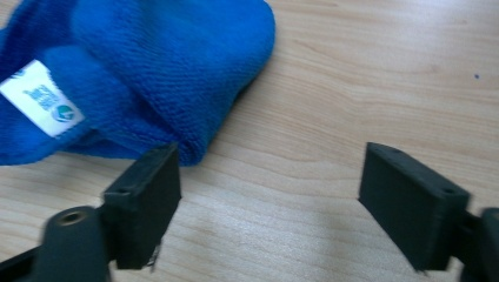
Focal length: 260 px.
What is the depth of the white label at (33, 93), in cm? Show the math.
True size ≈ 3.3 cm
Edge pixels: (17, 72), (62, 131)
Size in the image = √((62 - 17)² + (131 - 72)²) = 74 px
Depth = focal length · true size / size in the image = 260 · 3.3 / 74 = 11.6 cm
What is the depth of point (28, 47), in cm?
13.8
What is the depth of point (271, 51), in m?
0.168
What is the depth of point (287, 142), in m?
0.143
